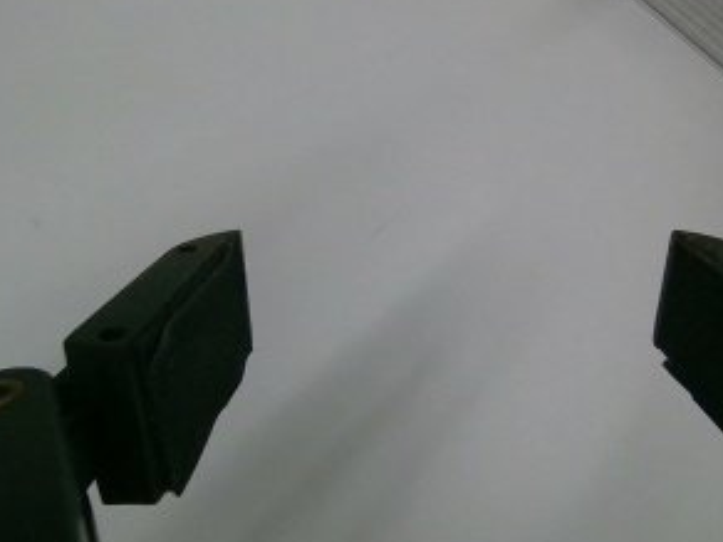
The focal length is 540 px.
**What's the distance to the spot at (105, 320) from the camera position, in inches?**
3.0

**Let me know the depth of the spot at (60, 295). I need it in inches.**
6.8

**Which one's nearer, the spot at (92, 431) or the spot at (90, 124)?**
spot at (92, 431)

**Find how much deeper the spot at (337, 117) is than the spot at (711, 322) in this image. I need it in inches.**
5.3

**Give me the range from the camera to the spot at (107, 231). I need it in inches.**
7.2

